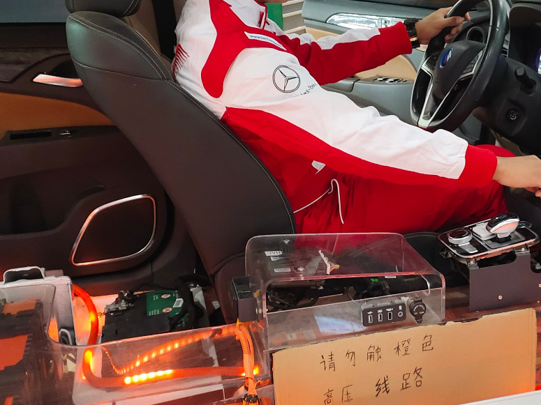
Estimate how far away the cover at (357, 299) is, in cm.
145.3
